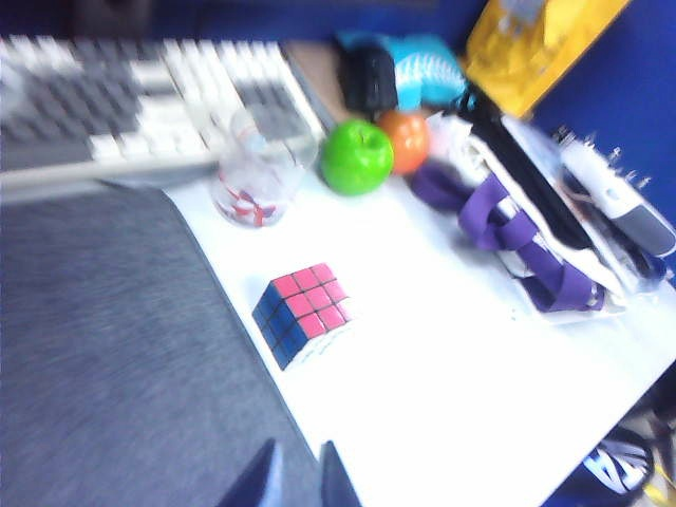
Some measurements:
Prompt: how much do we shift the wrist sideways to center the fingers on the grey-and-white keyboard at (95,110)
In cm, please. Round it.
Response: 21 to the left

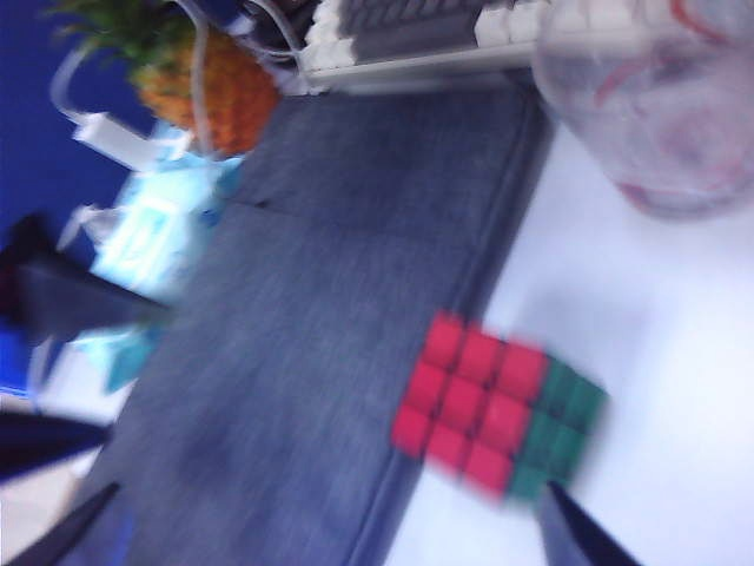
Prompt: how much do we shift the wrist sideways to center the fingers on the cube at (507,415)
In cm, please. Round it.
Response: 5 to the right

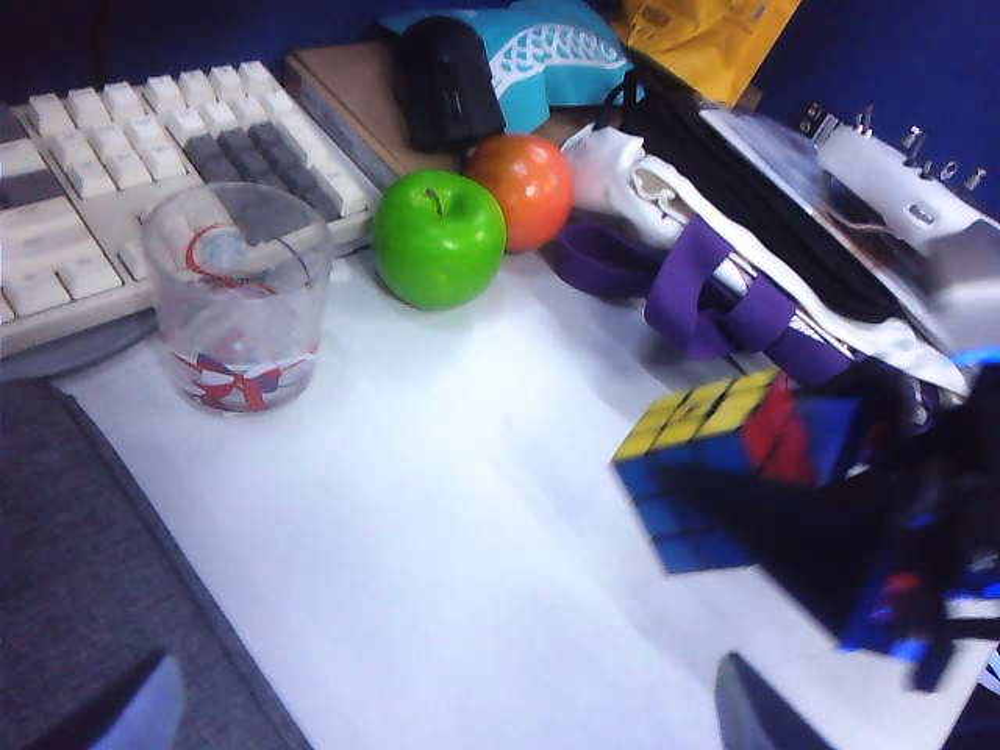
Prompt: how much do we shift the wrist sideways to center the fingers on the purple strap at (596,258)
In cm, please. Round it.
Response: 6 to the right

